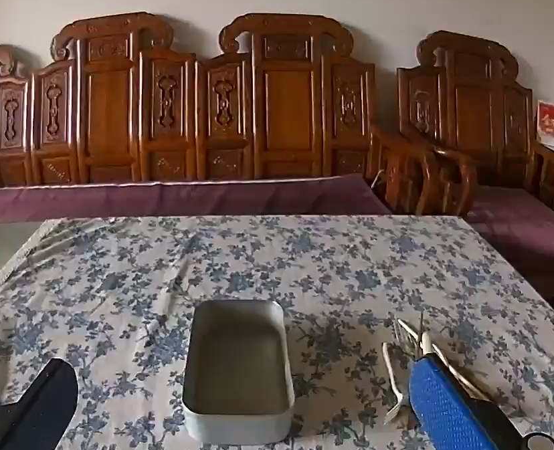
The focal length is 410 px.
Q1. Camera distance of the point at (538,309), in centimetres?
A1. I'd say 64.8 centimetres.

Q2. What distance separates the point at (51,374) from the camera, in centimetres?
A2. Approximately 9.4 centimetres.

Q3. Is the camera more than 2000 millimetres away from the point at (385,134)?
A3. Nope.

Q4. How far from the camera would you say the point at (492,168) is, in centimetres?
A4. 162.5 centimetres.

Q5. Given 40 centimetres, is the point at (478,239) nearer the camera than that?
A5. Nope.

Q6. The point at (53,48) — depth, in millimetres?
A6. The depth is 1397 millimetres.

